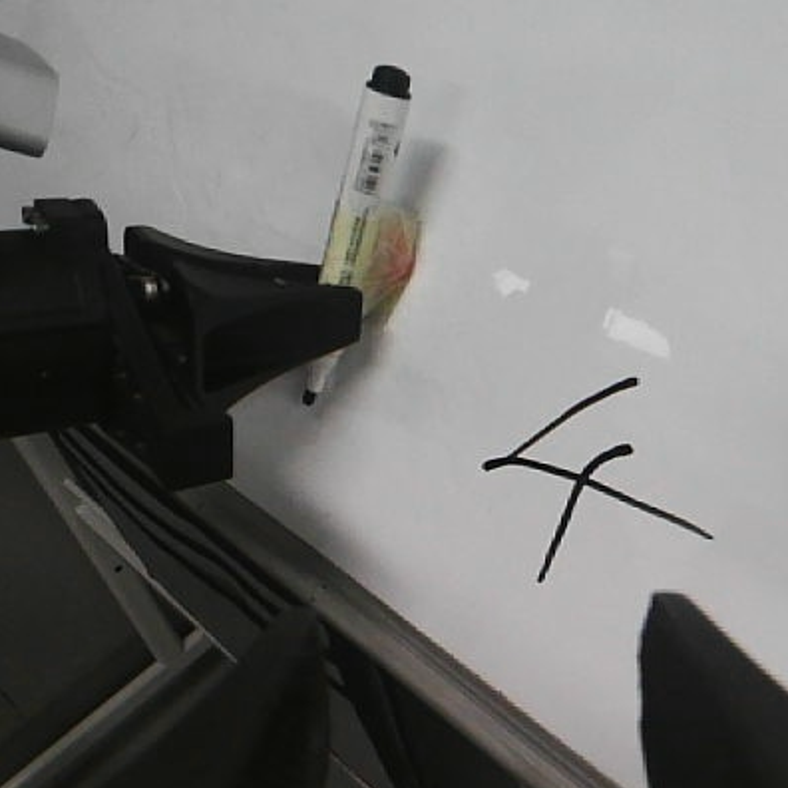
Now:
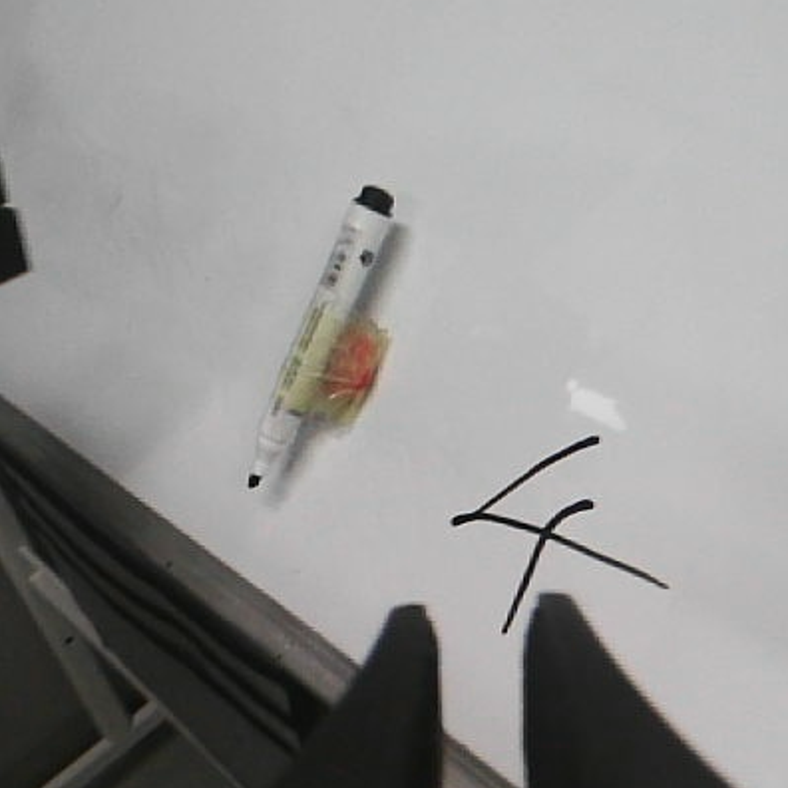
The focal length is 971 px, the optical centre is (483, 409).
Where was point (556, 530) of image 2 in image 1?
[593, 476]
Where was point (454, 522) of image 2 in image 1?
[486, 466]
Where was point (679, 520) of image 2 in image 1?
[725, 466]
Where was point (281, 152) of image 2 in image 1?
[299, 73]
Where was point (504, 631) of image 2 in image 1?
[540, 580]
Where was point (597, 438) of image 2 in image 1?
[636, 379]
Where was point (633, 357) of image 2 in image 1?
[676, 290]
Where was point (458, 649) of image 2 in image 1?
[496, 600]
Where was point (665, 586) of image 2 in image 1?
[710, 536]
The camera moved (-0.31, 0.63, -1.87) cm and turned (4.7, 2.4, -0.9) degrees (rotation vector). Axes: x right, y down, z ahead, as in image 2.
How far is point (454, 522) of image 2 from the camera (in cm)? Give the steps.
Match in image 1: (486, 466)
Lens distortion: small
Without the rotation = (486, 466) rotated by (-4.7, -2.4, 0.9) degrees = (444, 546)
Shift in y = 546 − 522 = 24 px
Pixels from centre = 546 − 409 = 137 px
Depth = (focal length × move down − pixels from centre × move ahead) / shift = (971 × 0.63 − 137 × (-1.87)) / 24 = (611.73 − (-256.19)) / 24 = 867.92 / 24 = 36.2 cm
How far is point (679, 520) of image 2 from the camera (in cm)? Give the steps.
Match in image 1: (725, 466)
Lens distortion: small
Without the rotation = (725, 466) rotated by (-4.7, -2.4, 0.9) degrees = (682, 549)
Shift in y = 549 − 520 = 29 px
Pixels from centre = 549 − 409 = 140 px
Depth = (focal length × move down − pixels from centre × move ahead) / shift = (971 × 0.63 − 140 × (-1.87)) / 29 = (611.73 − (-261.8)) / 29 = 873.53 / 29 = 30.1 cm
